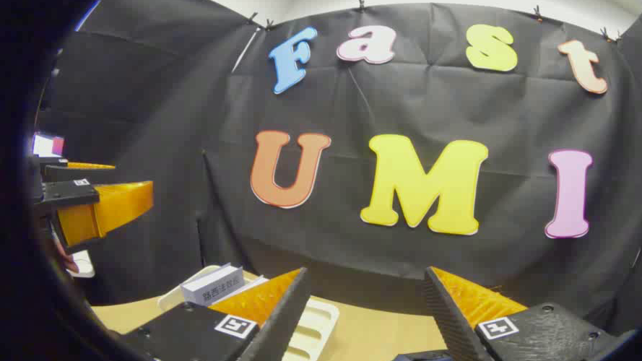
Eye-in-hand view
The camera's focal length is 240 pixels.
Along the camera's viewing axis, the wooden table @ 377,345 is 50.0 centimeters out.
Along the camera's viewing axis, pixel 243,38 is 103.6 centimeters out.
Along the camera's viewing axis, pixel 479,97 is 59.1 centimeters out.
Along the camera's viewing axis, pixel 402,74 is 72.7 centimeters out.
Along the camera's viewing axis, pixel 445,203 is 61.6 centimeters out.
Along the camera's viewing axis, pixel 495,90 is 56.2 centimeters out.
